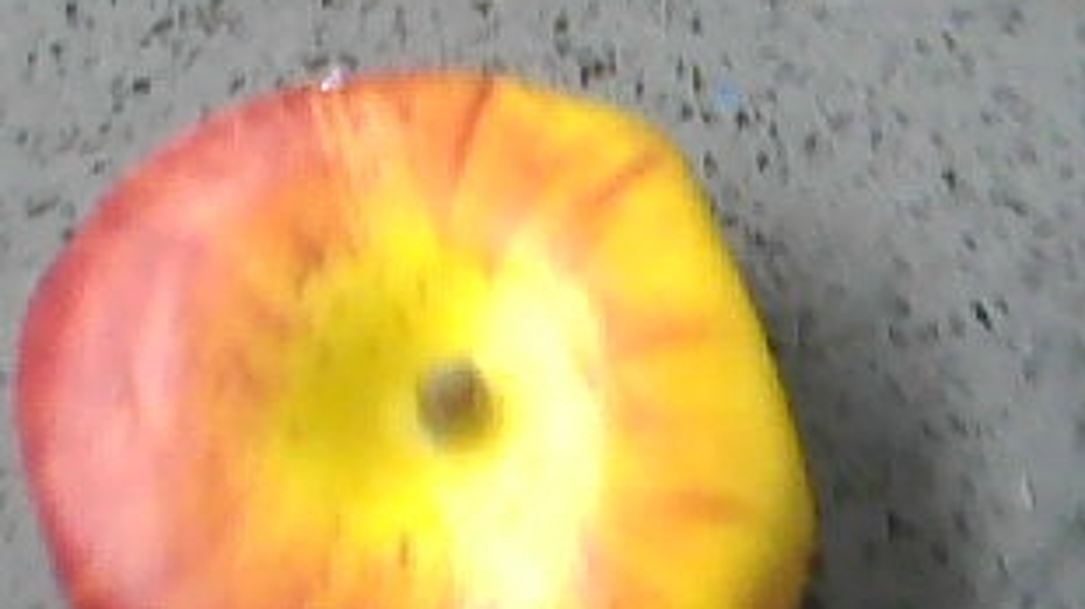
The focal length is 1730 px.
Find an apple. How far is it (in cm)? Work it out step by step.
Pixel: (418, 488)
Endpoints: (58, 571), (769, 345)
Size in the image = √((769 − 58)² + (571 − 345)²) = 746 px
Physical size ≈ 6.1 cm
Distance from the camera = focal length × physical size / size in the image = 1730 × 6.1 / 746 = 14.1 cm
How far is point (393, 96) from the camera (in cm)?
14.9
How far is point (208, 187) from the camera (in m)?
0.145
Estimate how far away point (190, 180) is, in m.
0.147
